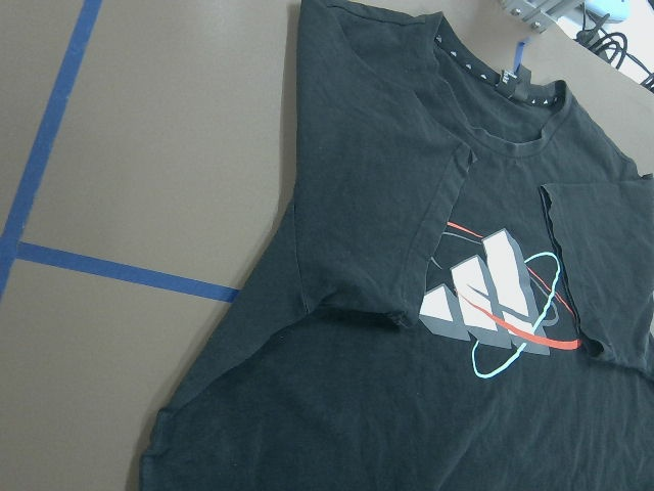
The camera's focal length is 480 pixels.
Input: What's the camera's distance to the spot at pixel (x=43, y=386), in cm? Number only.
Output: 26.4
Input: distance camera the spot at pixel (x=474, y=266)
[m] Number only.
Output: 0.435
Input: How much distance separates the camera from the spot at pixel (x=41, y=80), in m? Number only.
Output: 0.293
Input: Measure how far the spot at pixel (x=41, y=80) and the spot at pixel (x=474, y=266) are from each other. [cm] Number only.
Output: 36.3
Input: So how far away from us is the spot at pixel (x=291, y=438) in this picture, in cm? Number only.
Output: 32.3
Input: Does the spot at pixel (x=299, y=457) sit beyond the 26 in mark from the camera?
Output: No.
